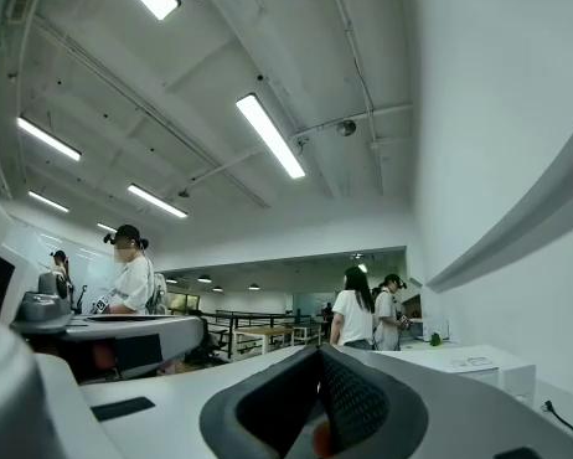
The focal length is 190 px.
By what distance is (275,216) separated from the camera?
12.854 feet

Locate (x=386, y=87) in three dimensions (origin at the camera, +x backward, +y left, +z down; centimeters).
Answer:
(-145.8, -89.8, -142.5)

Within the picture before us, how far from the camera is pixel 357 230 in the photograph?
2.941 m

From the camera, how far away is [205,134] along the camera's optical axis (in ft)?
8.547

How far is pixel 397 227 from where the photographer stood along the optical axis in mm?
2611

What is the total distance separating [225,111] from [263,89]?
1.964ft

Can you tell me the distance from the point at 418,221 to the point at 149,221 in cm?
724.4

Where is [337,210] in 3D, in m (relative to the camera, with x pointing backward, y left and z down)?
(-3.267, -0.907, -0.357)

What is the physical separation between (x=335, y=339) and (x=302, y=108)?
2.380 m

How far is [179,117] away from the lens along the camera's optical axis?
7.590 feet

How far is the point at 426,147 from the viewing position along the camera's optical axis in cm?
138.7

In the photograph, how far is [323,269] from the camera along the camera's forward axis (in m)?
4.708

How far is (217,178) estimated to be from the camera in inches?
140.69

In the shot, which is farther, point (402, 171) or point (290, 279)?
point (290, 279)

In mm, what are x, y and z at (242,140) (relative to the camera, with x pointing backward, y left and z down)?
(-2700, 668, -1302)

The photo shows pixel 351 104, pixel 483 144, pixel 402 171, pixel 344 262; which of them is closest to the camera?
pixel 483 144

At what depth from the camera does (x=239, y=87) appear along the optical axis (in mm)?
1945

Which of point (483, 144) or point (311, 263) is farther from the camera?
point (311, 263)

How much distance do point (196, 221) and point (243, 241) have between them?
2.118m

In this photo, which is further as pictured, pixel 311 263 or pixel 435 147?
pixel 311 263

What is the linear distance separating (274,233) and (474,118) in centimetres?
345.0

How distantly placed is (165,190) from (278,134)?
3.698 metres

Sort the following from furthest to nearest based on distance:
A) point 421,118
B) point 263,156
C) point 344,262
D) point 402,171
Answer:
1. point 344,262
2. point 263,156
3. point 402,171
4. point 421,118
